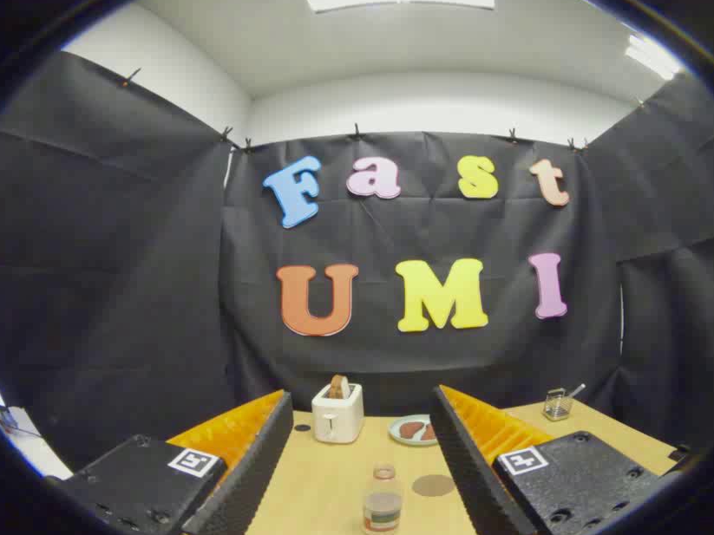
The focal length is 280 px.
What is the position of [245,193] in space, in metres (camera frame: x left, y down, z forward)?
(0.507, -0.388, 1.158)

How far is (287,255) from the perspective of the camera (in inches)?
42.95

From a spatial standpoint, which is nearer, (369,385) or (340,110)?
(369,385)

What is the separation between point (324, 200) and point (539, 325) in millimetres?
1063

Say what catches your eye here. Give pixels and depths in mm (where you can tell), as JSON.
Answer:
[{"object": "table", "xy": [317, 517]}, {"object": "toaster", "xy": [337, 413], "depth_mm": 670}, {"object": "small clear glass", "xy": [559, 403]}, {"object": "bottle", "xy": [383, 502]}, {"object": "plate", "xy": [411, 431], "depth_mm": 742}, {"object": "coaster", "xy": [433, 486]}]

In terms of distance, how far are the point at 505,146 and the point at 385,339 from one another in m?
1.22

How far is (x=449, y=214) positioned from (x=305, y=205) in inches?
23.63

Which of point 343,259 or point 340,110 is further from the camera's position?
point 340,110

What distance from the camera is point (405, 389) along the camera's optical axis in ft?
3.06

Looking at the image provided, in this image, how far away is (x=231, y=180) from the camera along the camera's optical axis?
1163mm

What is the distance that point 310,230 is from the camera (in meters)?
1.11

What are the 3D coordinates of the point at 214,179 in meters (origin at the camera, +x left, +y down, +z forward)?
(0.631, -0.452, 1.069)

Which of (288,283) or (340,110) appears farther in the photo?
(340,110)

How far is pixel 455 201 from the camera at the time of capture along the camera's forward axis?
109.5 centimetres

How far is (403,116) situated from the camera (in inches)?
64.37

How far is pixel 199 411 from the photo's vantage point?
2.592 ft

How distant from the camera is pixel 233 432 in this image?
93mm

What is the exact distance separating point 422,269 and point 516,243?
430 mm
